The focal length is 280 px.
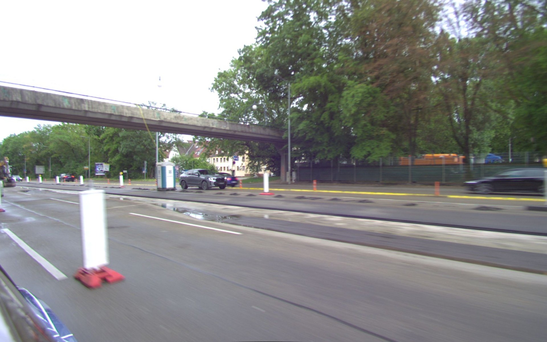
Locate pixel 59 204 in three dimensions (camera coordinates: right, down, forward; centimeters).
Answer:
(-1092, 176, 1481)

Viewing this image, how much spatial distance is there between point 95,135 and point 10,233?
64518 millimetres

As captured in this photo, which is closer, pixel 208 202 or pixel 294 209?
pixel 294 209

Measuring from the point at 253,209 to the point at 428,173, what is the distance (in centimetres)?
1841

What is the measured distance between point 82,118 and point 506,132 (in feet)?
262

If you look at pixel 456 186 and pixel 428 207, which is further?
pixel 456 186

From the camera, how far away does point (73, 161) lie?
7646 centimetres

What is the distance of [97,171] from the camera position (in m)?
63.9

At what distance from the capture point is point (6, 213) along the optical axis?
12.1 meters

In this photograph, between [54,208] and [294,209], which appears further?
[54,208]

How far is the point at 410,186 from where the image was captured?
21.6 m

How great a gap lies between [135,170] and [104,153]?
7.83m

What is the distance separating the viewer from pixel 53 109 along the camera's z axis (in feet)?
50.7

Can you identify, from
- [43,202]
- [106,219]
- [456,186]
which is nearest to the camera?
[106,219]

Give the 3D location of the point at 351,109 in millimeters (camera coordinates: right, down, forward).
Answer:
(6671, -4780, 23035)

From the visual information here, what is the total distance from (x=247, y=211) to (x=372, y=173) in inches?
746

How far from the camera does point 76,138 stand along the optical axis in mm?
71898

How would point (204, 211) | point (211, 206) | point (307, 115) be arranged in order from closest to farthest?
point (204, 211) → point (211, 206) → point (307, 115)

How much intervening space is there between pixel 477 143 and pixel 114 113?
50541 millimetres

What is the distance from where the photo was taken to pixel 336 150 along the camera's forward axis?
89.2ft

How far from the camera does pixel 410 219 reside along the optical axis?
790 centimetres

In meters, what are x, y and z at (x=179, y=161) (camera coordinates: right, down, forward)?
(-23.49, -2.10, 74.35)

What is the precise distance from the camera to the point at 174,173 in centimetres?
2331
